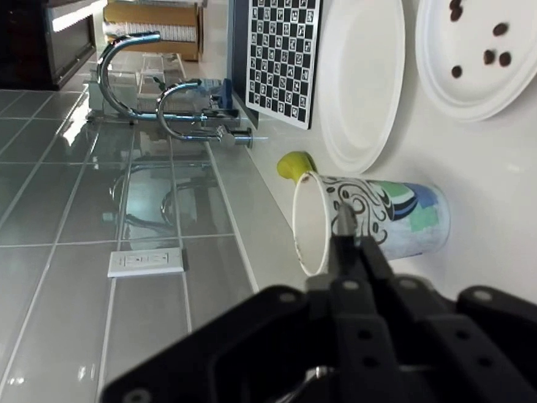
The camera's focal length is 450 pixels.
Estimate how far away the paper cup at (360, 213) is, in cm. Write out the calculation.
True size ~ 13.2 cm
Endpoints: (292, 227), (443, 197)
Size in pixels = sqrt((443 - 292)**2 + (227 - 197)**2) = 154 px
Depth = focal length * true size / size in pixels = 450 * 13.2 / 154 = 38.6 cm
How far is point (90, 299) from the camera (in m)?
0.635
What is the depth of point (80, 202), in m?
0.896
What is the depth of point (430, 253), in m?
0.404
